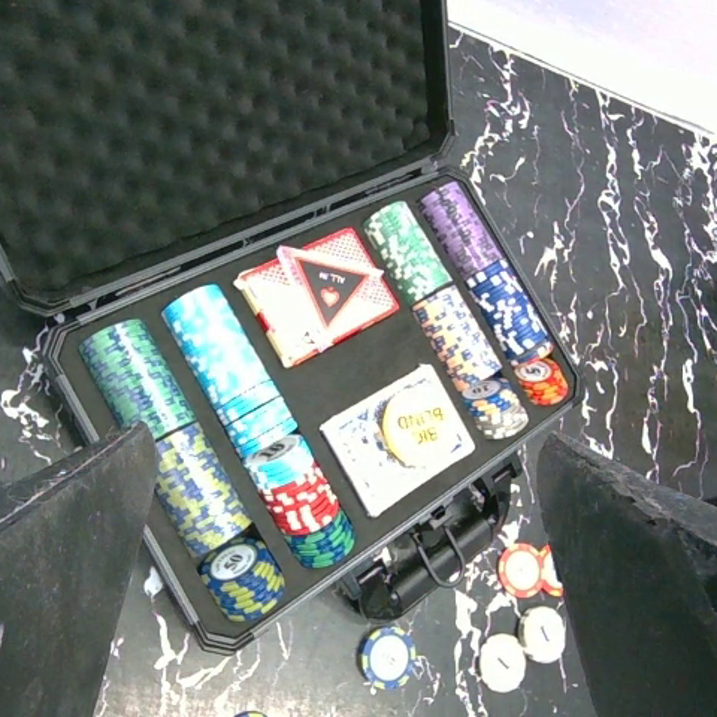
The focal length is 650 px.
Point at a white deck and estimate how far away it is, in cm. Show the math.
Pixel: (363, 456)
Opposite edges: (345, 472), (455, 407)
Span in pixels = √((455 - 345)² + (472 - 407)²) = 128 px
Real span ≈ 8.2 cm
Depth = focal length · real span / span in pixels = 650 · 8.2 / 128 = 41.6 cm
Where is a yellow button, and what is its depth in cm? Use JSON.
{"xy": [418, 426], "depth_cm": 40.6}
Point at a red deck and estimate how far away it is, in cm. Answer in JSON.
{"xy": [372, 305], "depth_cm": 43.2}
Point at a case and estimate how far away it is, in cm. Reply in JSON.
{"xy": [179, 121], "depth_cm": 38.5}
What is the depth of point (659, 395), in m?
0.594
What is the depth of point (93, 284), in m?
0.372
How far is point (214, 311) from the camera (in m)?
0.383
